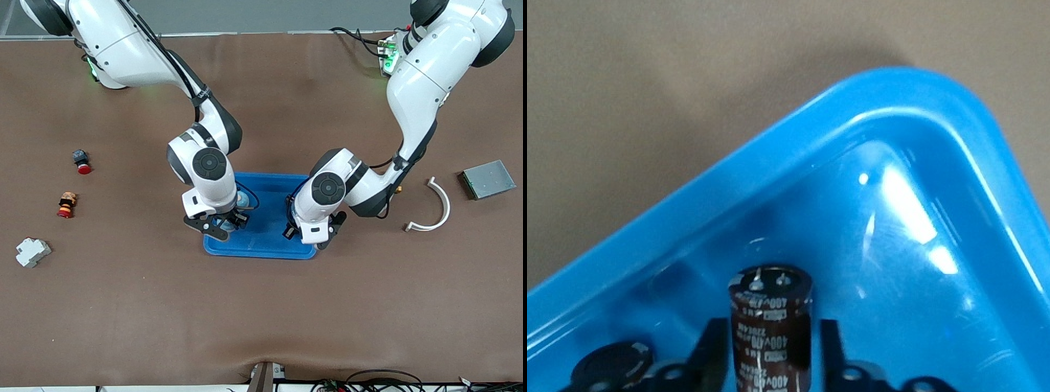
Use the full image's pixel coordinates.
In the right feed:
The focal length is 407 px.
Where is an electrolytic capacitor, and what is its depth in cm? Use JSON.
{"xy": [771, 336], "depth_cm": 13.6}
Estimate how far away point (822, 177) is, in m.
0.148
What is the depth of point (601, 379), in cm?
11.3
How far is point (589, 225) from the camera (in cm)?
15.5
